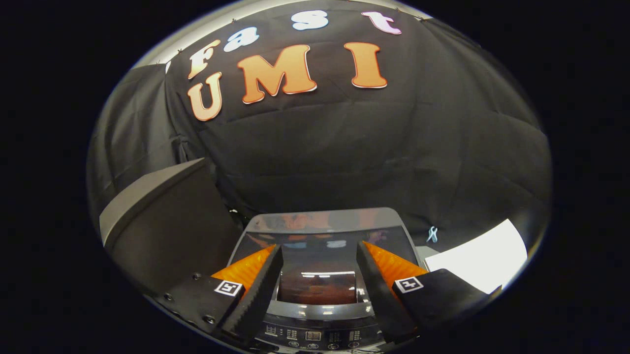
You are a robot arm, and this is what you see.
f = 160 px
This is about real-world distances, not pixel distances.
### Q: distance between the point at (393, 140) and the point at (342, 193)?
About 436 mm.

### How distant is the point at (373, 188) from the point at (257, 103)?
About 810 mm.

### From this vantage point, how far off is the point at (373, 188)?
About 857 mm.

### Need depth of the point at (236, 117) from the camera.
About 705 mm.

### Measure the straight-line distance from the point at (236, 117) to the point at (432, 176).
About 1163 mm.

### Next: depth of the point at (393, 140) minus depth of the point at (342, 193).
About -180 mm.

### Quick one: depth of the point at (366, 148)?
About 749 mm.

